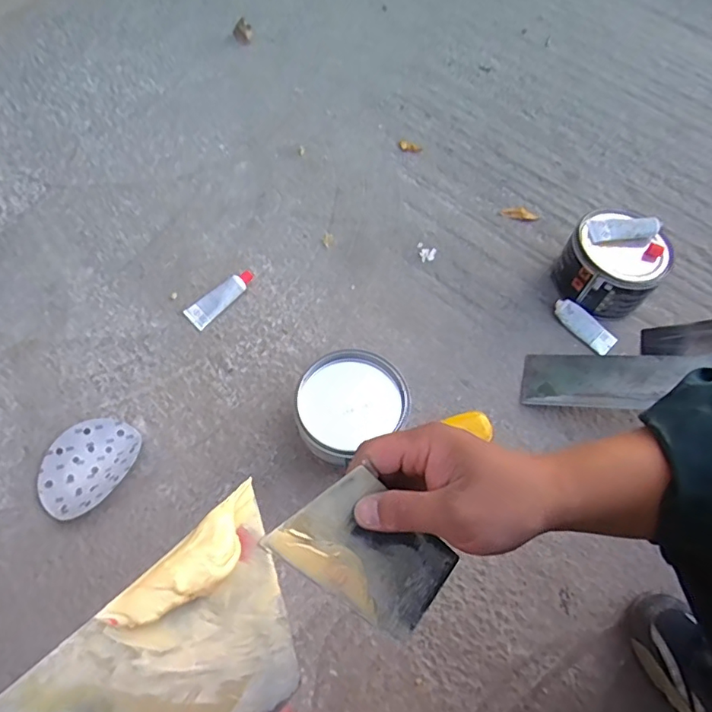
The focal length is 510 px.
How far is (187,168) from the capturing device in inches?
39.29

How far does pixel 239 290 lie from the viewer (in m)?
0.84

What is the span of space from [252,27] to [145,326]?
82.5 centimetres

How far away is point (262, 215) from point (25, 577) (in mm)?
662

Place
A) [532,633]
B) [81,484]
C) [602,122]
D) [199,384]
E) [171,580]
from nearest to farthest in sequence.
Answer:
[171,580], [532,633], [81,484], [199,384], [602,122]

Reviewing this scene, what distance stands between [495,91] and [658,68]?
1.424 ft

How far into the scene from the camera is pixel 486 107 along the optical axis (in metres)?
1.09

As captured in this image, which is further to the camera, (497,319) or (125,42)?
(125,42)

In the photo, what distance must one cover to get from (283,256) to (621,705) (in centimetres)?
79.1

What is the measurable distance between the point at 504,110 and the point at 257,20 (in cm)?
63.7

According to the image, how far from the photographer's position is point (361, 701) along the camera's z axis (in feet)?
1.97

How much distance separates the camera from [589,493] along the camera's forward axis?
0.30 m

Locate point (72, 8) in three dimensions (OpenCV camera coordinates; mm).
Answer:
(-704, -863, 1274)

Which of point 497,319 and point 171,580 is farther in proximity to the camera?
point 497,319

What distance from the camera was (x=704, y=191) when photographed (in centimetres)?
101.1

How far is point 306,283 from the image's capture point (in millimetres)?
870

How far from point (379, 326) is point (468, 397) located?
17.8 cm

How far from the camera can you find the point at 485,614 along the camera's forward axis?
25.64 inches

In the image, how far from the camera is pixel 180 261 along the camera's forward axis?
2.902ft

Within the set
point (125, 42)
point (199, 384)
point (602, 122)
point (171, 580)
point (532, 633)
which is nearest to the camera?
point (171, 580)

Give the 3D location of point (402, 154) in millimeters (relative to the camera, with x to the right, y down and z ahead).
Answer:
(94, -404, 1029)

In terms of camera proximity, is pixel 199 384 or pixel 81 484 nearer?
pixel 81 484

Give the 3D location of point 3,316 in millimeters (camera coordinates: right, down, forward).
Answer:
(-572, -65, 831)
